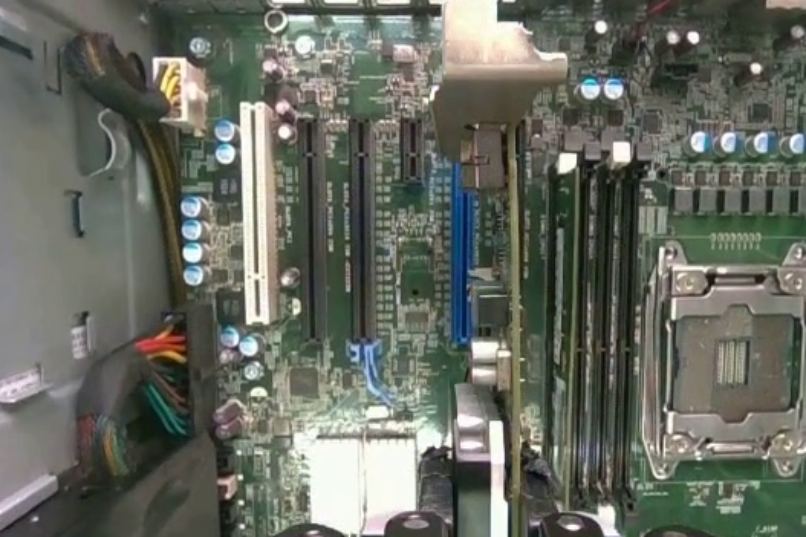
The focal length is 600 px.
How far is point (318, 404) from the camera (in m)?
0.255
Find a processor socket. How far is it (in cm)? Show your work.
Location: (731, 329)
Edge pixels: (729, 457), (731, 264)
Span in the image = √((731 − 729)² + (457 − 264)²) = 193 px
Real span ≈ 8.3 cm
Distance from the camera = focal length × real span / span in the image = 600 × 8.3 / 193 = 25.8 cm
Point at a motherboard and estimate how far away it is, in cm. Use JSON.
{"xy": [710, 161], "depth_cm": 25.0}
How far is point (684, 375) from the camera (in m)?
0.256
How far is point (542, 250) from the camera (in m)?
0.251
